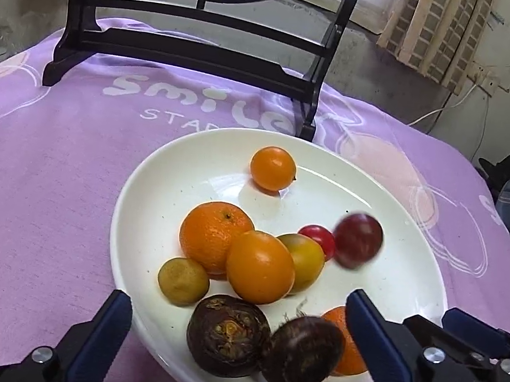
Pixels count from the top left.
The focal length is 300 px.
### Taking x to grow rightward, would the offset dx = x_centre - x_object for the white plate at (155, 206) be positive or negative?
positive

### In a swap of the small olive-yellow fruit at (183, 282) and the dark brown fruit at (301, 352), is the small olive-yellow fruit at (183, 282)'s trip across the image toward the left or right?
right

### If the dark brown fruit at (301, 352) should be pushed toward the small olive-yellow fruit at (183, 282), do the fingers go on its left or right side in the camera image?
right

